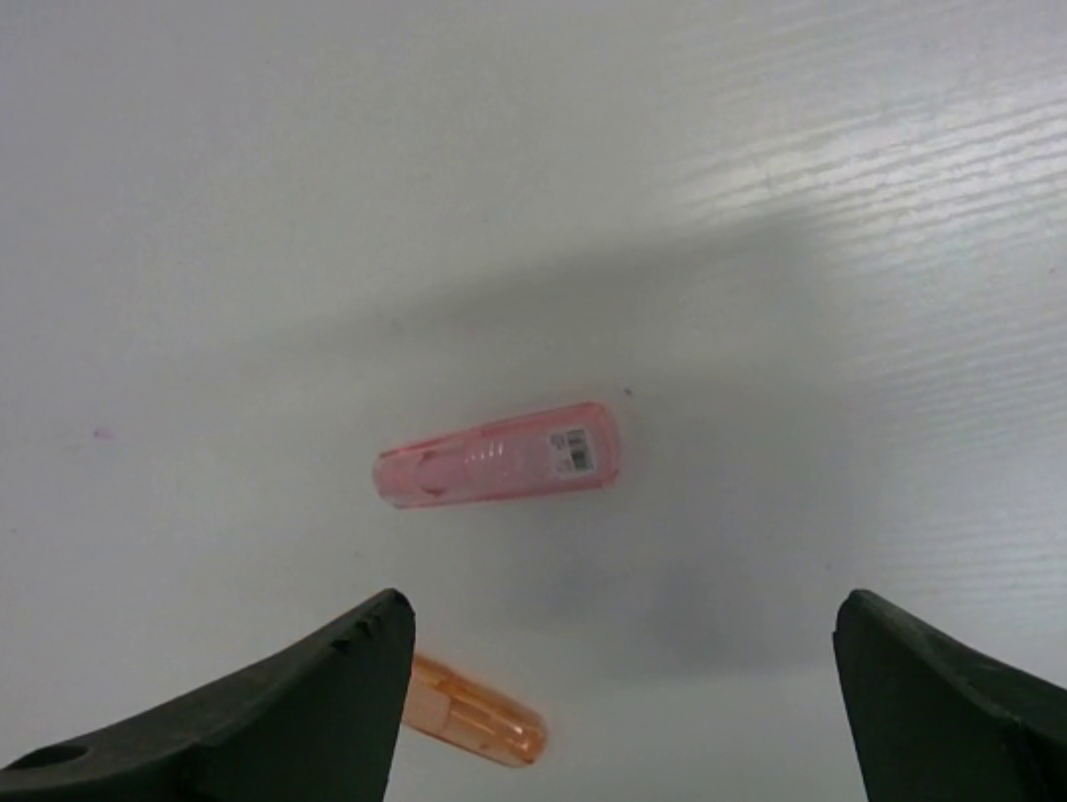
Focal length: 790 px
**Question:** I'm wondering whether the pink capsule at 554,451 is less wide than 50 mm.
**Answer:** Yes.

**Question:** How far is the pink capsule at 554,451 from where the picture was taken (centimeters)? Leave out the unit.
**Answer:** 24.0

